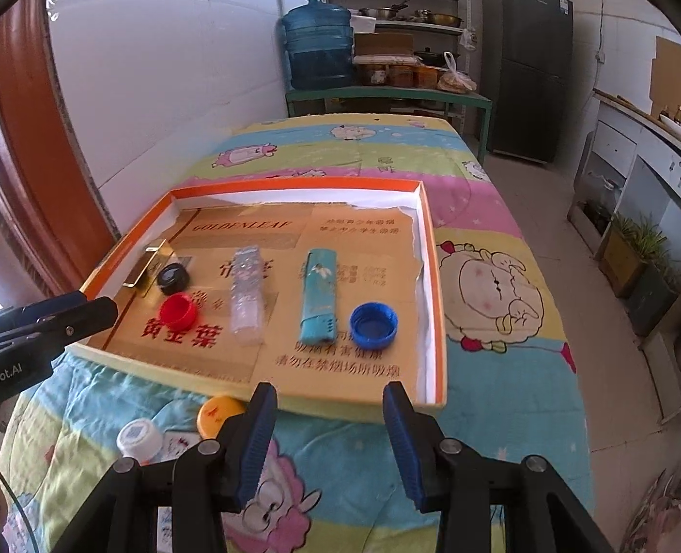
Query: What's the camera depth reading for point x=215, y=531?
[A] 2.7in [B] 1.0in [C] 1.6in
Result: C
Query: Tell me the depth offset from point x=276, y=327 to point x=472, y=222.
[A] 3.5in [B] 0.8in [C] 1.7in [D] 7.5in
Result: A
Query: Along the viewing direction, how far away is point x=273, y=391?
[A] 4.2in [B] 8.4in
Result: A
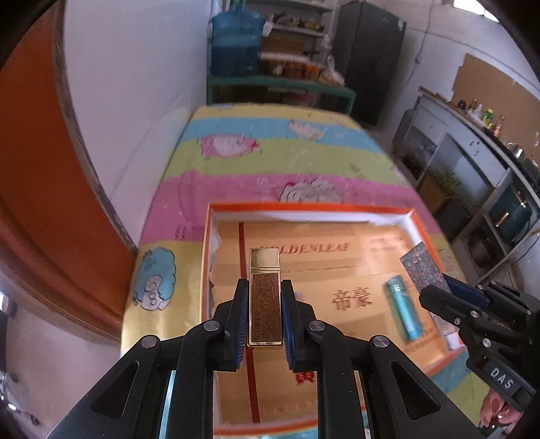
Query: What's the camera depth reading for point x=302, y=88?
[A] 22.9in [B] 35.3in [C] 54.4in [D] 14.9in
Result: B
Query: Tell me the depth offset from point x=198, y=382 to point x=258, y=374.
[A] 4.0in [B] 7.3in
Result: A
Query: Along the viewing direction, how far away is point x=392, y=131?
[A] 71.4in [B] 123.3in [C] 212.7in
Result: A
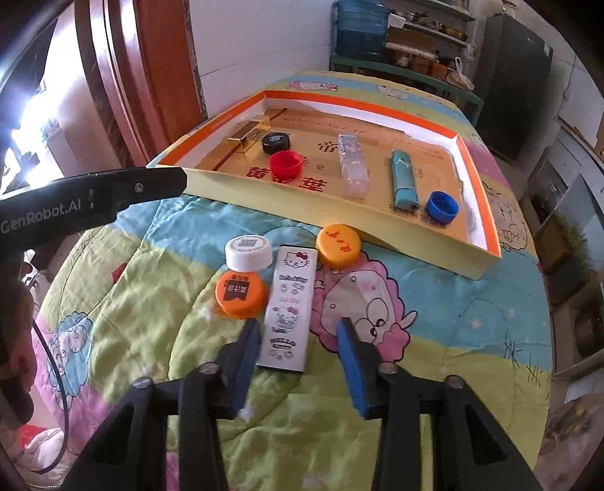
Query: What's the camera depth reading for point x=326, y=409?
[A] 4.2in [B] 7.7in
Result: A
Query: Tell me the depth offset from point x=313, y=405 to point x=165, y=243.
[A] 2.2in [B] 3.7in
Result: A
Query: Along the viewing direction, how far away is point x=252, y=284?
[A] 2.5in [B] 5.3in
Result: B
